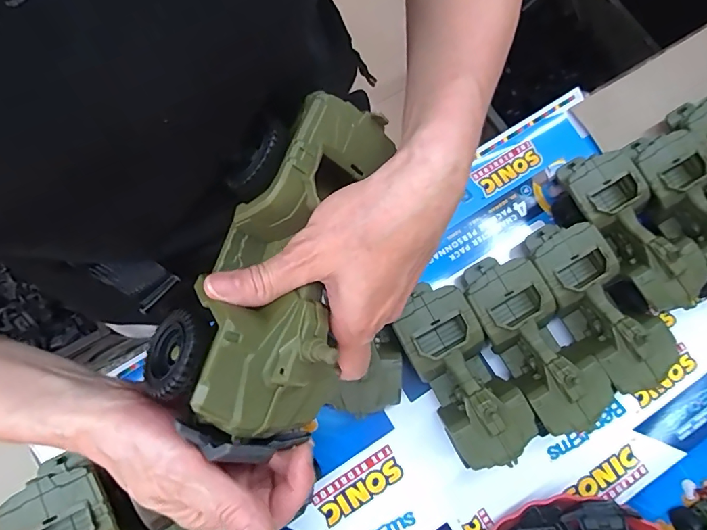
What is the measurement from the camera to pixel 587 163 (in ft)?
1.55

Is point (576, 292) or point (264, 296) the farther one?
point (576, 292)

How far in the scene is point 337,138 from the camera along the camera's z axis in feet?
0.78

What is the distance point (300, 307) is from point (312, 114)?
9.6 centimetres

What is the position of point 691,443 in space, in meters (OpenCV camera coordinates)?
(0.370, 0.195, 0.475)

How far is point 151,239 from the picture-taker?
0.27 metres

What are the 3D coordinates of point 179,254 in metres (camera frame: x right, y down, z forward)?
(-0.108, -0.007, 0.292)

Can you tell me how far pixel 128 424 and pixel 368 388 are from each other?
9.49 inches

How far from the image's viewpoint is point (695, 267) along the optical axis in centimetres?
44.6

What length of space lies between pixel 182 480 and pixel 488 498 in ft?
1.20

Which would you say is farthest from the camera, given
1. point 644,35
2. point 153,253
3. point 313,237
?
point 644,35

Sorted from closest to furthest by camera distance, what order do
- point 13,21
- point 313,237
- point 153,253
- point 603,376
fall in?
point 13,21, point 313,237, point 153,253, point 603,376

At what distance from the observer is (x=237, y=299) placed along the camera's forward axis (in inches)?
8.76

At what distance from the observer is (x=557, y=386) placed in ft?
1.39

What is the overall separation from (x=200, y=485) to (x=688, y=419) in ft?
1.70

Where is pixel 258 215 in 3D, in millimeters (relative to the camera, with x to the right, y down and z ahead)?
(-48, -25, 236)

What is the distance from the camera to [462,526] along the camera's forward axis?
467 millimetres

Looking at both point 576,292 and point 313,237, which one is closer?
point 313,237

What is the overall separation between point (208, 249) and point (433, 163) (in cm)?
16.4

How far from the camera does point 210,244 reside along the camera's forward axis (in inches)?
11.69

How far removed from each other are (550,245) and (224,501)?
0.38 metres

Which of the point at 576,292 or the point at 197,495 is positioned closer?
the point at 197,495

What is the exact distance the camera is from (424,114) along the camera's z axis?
0.711 feet
